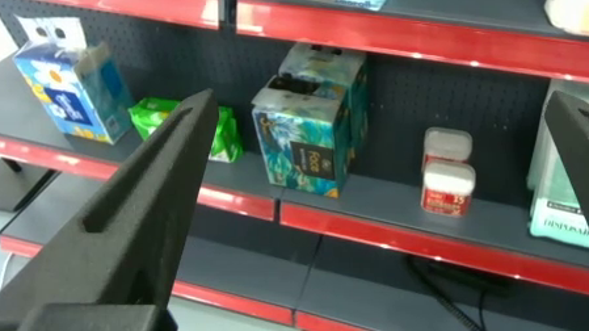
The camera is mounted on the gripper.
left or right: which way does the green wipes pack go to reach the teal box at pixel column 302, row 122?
Right.
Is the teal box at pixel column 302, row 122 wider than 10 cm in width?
Yes.
